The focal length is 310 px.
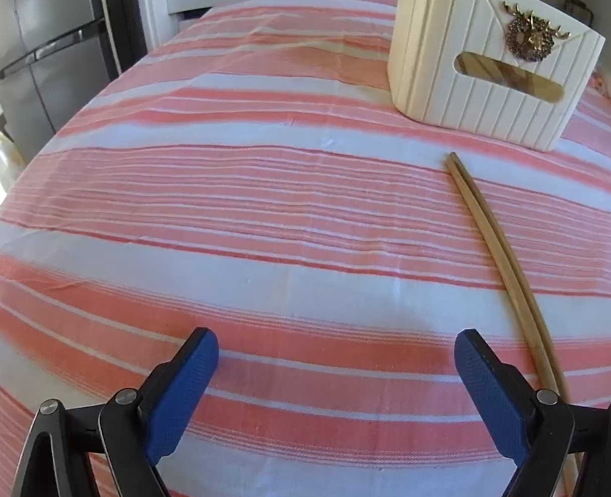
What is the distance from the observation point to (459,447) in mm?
90

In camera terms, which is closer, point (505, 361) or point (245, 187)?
point (505, 361)

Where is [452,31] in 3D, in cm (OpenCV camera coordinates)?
(9.2, -14.3, 14.9)

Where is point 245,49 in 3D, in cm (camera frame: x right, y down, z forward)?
(-7.7, -23.5, 30.9)

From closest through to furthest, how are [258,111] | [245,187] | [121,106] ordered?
[245,187] → [258,111] → [121,106]

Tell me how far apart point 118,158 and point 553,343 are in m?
0.297

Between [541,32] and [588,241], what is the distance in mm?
149

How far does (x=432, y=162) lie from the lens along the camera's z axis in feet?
0.602

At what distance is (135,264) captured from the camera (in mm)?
142

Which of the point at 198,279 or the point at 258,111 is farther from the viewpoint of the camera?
the point at 258,111

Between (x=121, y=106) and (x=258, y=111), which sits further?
(x=121, y=106)

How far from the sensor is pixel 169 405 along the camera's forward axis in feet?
0.245

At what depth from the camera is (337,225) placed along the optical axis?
153 millimetres

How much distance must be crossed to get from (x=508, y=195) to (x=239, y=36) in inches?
15.50

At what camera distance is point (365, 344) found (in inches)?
4.66

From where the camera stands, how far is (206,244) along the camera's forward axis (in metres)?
0.148

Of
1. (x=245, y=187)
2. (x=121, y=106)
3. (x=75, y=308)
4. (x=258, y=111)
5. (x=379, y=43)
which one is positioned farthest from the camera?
(x=379, y=43)

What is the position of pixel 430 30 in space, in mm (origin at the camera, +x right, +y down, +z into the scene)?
(79, -145, 155)

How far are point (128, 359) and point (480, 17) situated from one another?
27.2 cm

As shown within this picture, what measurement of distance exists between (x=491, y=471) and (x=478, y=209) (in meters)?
0.137

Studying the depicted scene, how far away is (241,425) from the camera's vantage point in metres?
0.100

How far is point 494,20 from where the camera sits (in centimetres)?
13.1

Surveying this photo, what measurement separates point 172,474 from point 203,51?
41.6 centimetres
